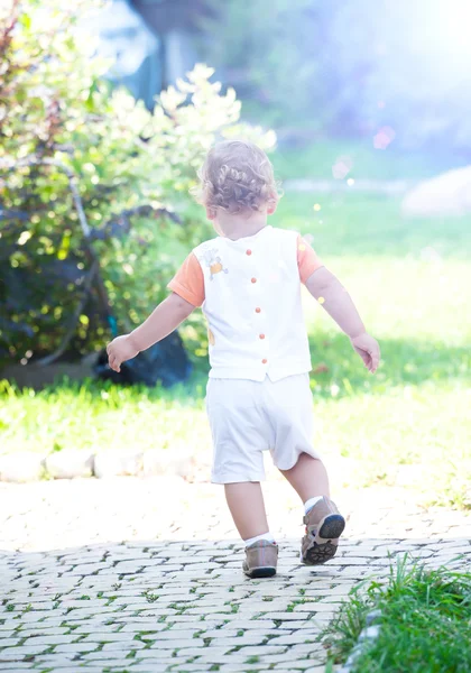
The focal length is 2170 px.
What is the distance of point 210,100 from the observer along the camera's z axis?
14.5 m

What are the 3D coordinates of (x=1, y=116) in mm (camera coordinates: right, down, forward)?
(-1463, -1378, 13578)

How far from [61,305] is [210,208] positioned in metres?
7.41

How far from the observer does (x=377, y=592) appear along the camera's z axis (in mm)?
6023

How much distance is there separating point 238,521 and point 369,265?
17.2m

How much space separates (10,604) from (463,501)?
7.58 feet

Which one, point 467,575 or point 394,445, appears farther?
point 394,445

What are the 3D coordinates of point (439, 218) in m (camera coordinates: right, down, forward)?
(2.90, -1.69, 30.94)

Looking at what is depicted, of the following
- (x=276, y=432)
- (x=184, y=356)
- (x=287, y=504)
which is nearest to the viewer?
(x=276, y=432)

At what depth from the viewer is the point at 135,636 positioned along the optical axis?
5.72 metres

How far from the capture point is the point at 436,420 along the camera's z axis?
10.5 m

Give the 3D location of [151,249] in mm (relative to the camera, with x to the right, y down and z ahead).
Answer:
(-574, -597, 14922)

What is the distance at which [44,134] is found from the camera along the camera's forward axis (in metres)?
13.9

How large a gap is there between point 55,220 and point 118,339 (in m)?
7.15

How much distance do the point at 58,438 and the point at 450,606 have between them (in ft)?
18.0

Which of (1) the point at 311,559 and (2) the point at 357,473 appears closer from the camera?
(1) the point at 311,559

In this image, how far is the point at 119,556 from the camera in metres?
7.59

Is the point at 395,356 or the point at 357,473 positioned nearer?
the point at 357,473

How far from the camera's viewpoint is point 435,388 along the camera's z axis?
12.4 metres

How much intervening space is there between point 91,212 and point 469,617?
9.20 meters

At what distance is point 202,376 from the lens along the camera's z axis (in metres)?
14.3

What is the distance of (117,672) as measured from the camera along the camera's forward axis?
5078 mm

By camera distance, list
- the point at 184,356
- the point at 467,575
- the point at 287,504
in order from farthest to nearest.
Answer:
the point at 184,356
the point at 287,504
the point at 467,575
